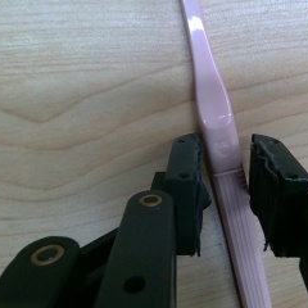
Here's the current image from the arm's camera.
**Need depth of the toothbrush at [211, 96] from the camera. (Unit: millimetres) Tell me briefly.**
99 mm, roughly.

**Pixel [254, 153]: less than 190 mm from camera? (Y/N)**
Y.

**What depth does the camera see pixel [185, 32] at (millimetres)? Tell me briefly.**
96 mm, roughly.

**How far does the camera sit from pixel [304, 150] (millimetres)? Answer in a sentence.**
That's 105 mm.

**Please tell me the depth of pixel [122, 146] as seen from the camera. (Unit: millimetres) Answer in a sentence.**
The camera is 105 mm from pixel [122, 146].

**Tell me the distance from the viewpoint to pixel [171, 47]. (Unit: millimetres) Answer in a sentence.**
It's about 97 mm away.

